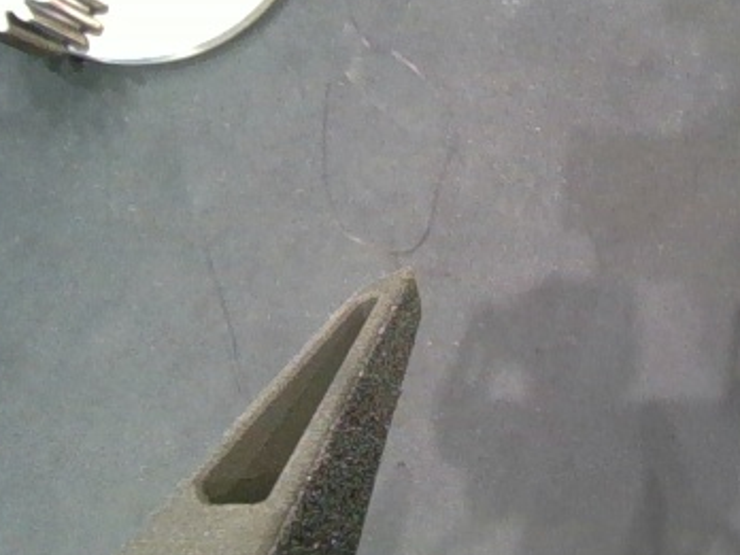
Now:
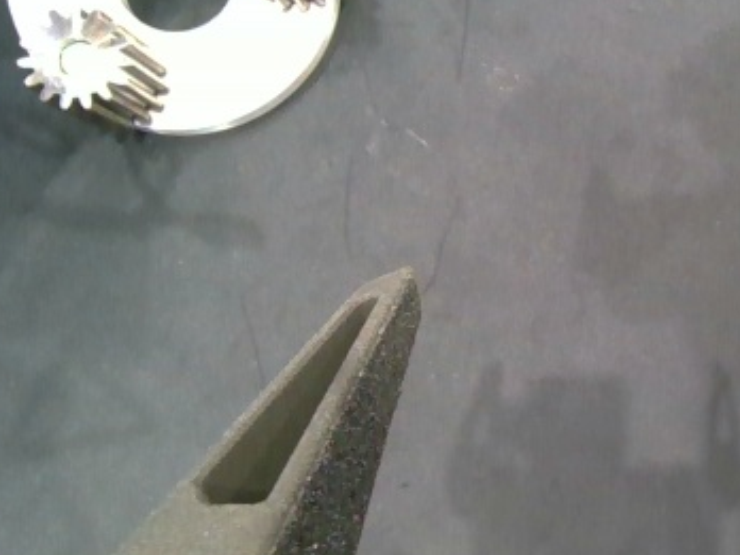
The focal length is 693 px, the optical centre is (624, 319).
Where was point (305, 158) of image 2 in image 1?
[273, 85]
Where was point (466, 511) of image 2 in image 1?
[469, 492]
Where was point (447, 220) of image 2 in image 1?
[443, 161]
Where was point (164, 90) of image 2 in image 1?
[102, 8]
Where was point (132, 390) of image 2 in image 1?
[88, 356]
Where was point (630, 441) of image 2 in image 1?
[652, 417]
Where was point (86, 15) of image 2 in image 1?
out of view
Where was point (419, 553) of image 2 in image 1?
[418, 537]
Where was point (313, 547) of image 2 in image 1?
on the gripper
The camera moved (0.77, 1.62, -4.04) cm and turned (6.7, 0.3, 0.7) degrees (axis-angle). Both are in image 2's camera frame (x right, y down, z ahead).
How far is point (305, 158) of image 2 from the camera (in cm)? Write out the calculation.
Match in image 1: (273, 85)
Lens distortion: small
Corrected for the turn = (273, 85) rotated by (-6.7, -0.3, -0.7) degrees = (277, 176)
Parallax in x = 277 - 305 = -28 px
Pixels from centre = 277 - 624 = -347 px
Depth = (focal length × move right - pixels from centre × move ahead) / parallax = (693 × 0.77 - (-347) × (-4.04)) / (-28) = (533.61 - 1401.88) / (-28) = -868.27 / (-28) = 31.0 cm
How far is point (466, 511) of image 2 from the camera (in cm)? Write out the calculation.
Match in image 1: (469, 492)
Lens distortion: small
Corrected for the turn = (469, 492) rotated by (-6.7, -0.3, -0.7) degrees = (462, 583)
Parallax in y = 583 - 511 = 72 px
Pixels from centre = 583 - 319 = 264 px
Depth = (focal length × move down - pixels from centre × move ahead) / parallax = (693 × 1.62 - 264 × (-4.04)) / 72 = (1122.66 - (-1066.56)) / 72 = 2189.22 / 72 = 30.4 cm
